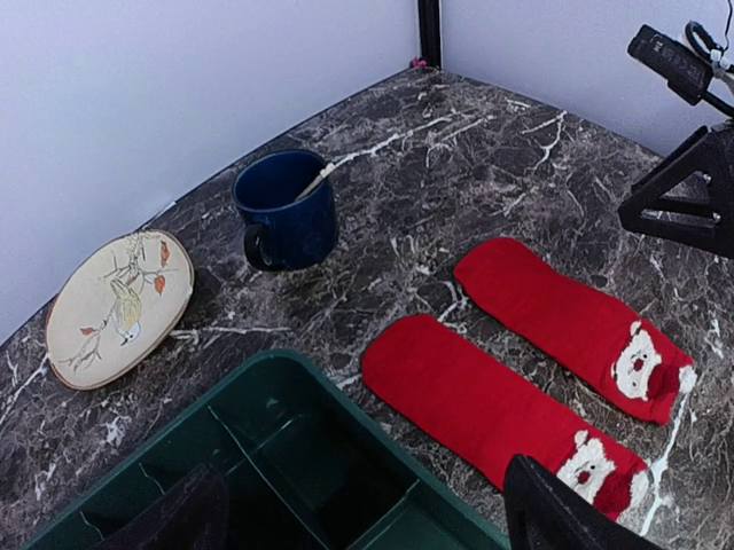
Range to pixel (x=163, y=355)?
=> 337 millimeters
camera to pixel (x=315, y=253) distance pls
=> 370 millimeters
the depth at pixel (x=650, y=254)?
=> 329 millimeters
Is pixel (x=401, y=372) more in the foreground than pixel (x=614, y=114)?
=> Yes
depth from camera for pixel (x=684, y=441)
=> 215 millimeters
